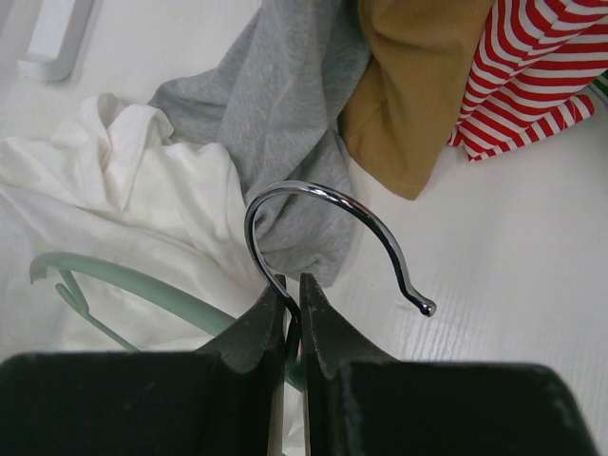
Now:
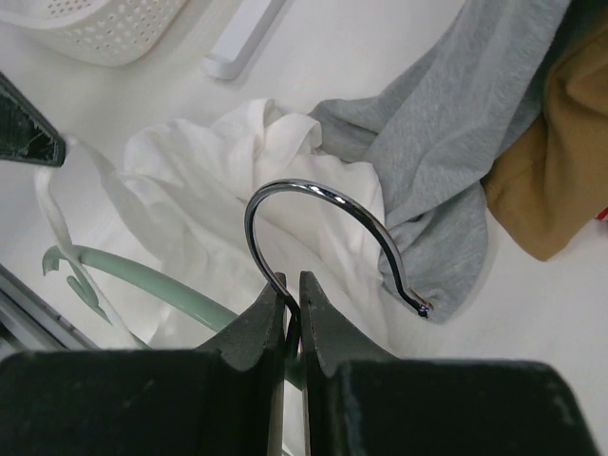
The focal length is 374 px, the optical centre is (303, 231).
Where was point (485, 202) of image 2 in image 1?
[347, 154]
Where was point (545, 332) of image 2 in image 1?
[426, 268]
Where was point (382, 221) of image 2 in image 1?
[241, 202]
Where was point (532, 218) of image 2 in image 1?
[390, 161]
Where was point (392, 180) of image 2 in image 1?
[246, 155]
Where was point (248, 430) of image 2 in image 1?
on the gripper
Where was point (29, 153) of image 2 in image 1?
moved
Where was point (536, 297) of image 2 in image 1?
[412, 237]
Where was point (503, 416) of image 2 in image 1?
on the gripper
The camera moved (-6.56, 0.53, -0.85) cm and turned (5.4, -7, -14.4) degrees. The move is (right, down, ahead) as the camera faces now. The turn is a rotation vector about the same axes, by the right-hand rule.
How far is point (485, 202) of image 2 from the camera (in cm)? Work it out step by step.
In image 1: (347, 154)
Lens distortion: small
With the camera's turn undone = (347, 154) rotated by (-5.4, 7, 14.4) degrees = (407, 208)
Disparity in x = 407 - 485 = -78 px
Pixels from centre = 407 - 303 = 104 px
Depth = (focal length · move right - pixels from centre · move ahead) / disparity = (374 · (-6.56) - 104 · (-0.85)) / (-78) = (-2453.44 - (-88.4)) / (-78) = -2365.04 / (-78) = 30.3 cm
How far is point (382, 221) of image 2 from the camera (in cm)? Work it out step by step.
In image 1: (241, 202)
Lens distortion: small
With the camera's turn undone = (241, 202) rotated by (-5.4, 7, 14.4) degrees = (292, 229)
Disparity in x = 292 - 382 = -90 px
Pixels from centre = 292 - 303 = -11 px
Depth = (focal length · move right - pixels from centre · move ahead) / disparity = (374 · (-6.56) - (-11) · (-0.85)) / (-90) = (-2453.44 - 9.35) / (-90) = -2462.79 / (-90) = 27.4 cm
